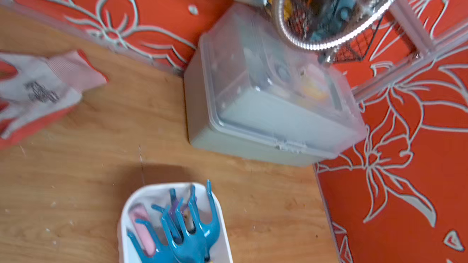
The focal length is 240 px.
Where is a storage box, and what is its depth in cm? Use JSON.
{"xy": [273, 108], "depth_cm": 43.8}
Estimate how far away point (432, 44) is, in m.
0.621
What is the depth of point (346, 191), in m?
0.759
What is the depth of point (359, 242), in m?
0.706
